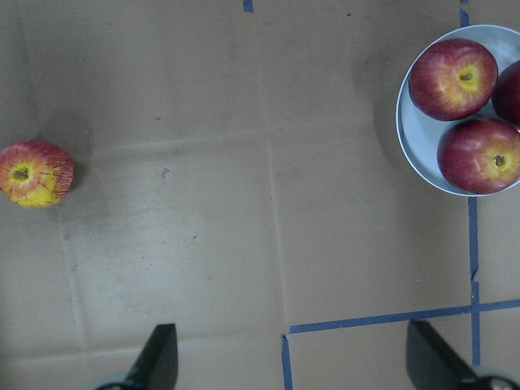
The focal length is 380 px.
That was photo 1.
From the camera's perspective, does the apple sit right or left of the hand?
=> left
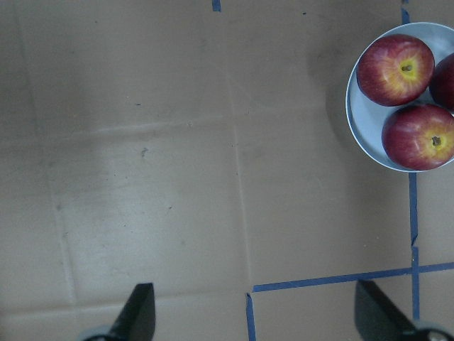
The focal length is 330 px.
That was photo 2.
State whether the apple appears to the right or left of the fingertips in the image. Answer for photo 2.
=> right
